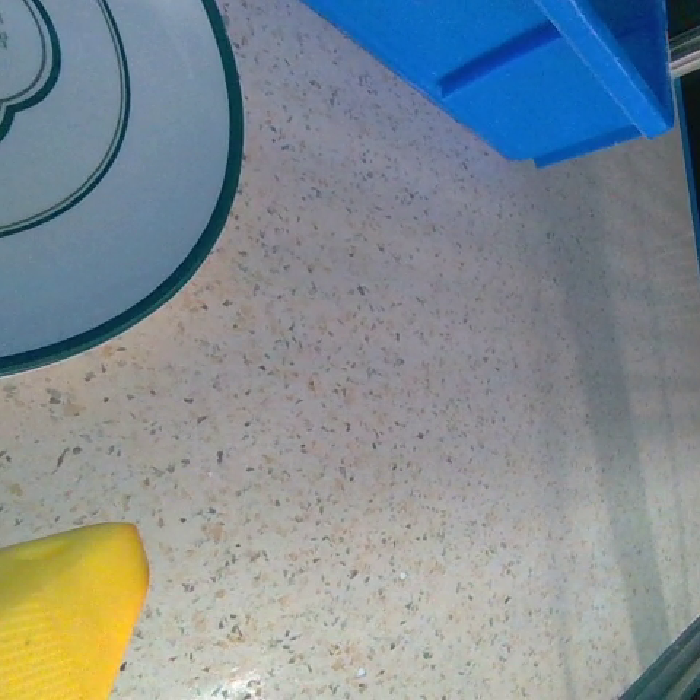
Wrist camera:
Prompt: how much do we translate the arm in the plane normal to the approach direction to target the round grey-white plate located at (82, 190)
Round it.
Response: left: 10cm / up: 4cm

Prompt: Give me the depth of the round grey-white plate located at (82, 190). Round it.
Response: 17cm

